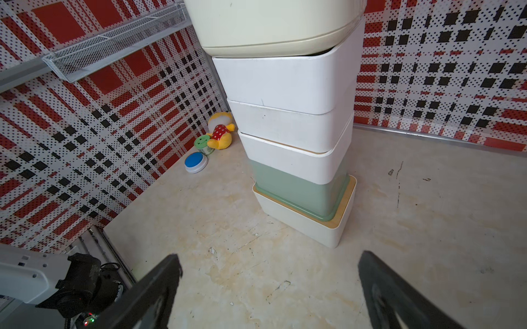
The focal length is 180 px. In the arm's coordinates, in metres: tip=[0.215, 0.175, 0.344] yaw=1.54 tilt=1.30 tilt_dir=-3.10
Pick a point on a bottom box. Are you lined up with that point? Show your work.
Bottom box: pixel (324, 232)
Where the gripper would land if lowered vertically: below the image
Gap right in the image ≈ 0.057 m
Gap up in the image ≈ 0.147 m
Image right, in the arm's axes = (cos(yaw), sin(yaw)) = (cos(1.54), sin(1.54)) = (0.031, 1.000)
Image up, in the arm's axes = (-sin(yaw), cos(yaw)) = (-1.000, 0.031)
Move = gap right × image right + gap up × image up = 0.057 × (0.031, 1.000) + 0.147 × (-1.000, 0.031) = (-0.145, 0.062) m
Target = tip + move = (0.215, 0.175) + (-0.145, 0.062) = (0.070, 0.237) m
Distance to move = √((-0.145)² + 0.062²) = 0.158 m
Lined up (within 0.02 m)? 0.158 ≥ 0.02, so no
